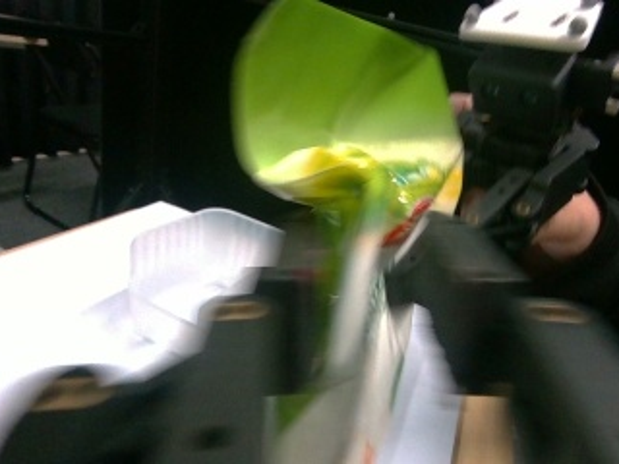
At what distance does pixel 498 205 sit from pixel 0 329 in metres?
0.412

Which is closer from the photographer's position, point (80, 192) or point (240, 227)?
point (240, 227)

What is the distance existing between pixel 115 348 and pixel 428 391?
0.297 metres

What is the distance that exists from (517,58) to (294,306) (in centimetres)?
18.7

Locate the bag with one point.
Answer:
[347,163]

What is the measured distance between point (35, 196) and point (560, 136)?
2322 mm

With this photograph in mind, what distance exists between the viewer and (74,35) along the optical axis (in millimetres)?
1172

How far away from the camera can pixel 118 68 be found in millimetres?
1375

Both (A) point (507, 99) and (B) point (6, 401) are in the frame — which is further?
(B) point (6, 401)

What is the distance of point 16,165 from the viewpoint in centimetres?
231.7

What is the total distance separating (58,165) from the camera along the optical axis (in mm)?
2435

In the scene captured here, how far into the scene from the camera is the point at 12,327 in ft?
1.245

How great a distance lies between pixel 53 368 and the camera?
345mm

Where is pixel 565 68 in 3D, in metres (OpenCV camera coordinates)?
(0.118, -0.075, 0.186)

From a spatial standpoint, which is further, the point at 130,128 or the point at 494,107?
the point at 130,128

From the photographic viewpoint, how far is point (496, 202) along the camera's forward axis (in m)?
0.177

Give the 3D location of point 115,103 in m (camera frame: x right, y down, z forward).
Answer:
(-0.645, -0.429, 1.427)

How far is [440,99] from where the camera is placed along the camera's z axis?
15.4 centimetres
